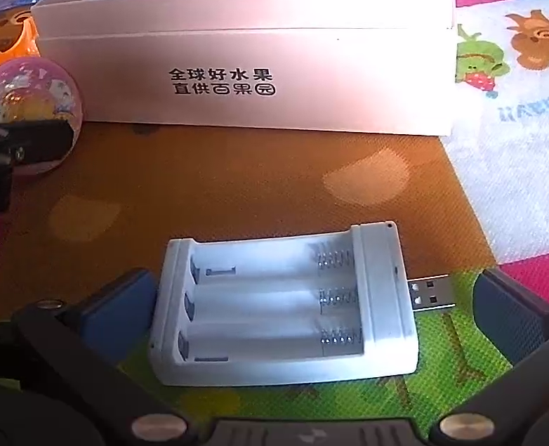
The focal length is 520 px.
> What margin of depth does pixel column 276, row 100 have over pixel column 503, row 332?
Around 11.2 cm deeper.
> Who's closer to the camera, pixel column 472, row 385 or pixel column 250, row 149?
Pretty sure it's pixel column 472, row 385.
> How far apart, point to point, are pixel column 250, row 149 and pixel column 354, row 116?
Roughly 4.8 cm.
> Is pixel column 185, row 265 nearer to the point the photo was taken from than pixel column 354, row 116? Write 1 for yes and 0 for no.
1
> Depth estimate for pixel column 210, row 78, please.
About 22.3 cm.
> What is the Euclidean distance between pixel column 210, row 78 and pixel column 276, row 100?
Somewhere around 3.1 cm.
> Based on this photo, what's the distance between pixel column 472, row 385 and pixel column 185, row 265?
Estimated: 9.1 cm.
